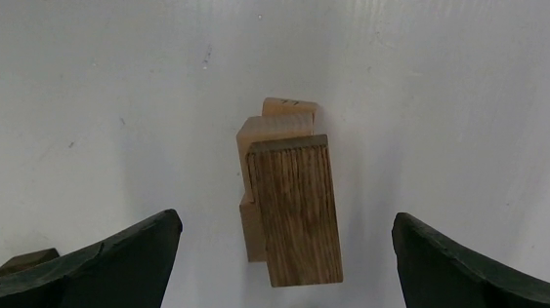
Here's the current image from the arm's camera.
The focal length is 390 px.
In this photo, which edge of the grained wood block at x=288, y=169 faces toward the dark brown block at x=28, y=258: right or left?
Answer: Left
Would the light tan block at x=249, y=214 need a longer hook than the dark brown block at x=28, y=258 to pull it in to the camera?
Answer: No
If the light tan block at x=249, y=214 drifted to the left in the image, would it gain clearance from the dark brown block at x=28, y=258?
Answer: No
